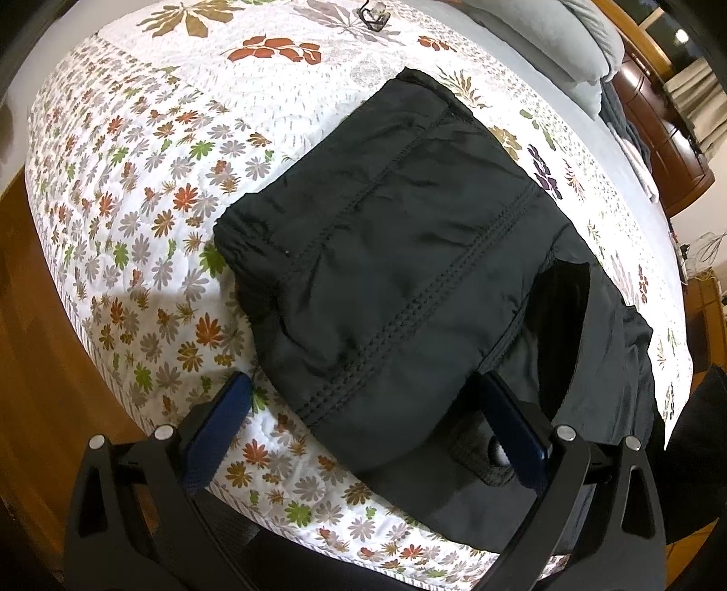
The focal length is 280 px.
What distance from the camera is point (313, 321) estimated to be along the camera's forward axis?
9.2 cm

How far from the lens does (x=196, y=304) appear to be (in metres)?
0.113

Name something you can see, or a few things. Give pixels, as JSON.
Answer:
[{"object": "floral quilt", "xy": [136, 181]}]

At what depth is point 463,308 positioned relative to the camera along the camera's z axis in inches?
4.29

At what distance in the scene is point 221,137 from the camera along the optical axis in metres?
0.125

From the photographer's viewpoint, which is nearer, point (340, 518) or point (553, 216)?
point (340, 518)

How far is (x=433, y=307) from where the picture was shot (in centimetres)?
10.4

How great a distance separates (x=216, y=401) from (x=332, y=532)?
9.5 cm

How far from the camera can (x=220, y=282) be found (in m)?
0.117

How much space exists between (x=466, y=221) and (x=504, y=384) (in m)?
0.071

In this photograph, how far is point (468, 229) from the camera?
114mm

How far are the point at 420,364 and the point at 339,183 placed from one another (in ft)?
0.255

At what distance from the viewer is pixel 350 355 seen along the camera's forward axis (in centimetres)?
9.4

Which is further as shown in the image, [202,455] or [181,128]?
[181,128]

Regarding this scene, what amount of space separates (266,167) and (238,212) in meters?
0.055

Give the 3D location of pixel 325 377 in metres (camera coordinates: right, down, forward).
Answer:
(-0.013, 0.027, 0.092)

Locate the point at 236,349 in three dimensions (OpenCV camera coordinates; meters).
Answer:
(-0.059, 0.023, 0.117)

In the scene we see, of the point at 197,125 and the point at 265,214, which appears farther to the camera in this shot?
the point at 197,125
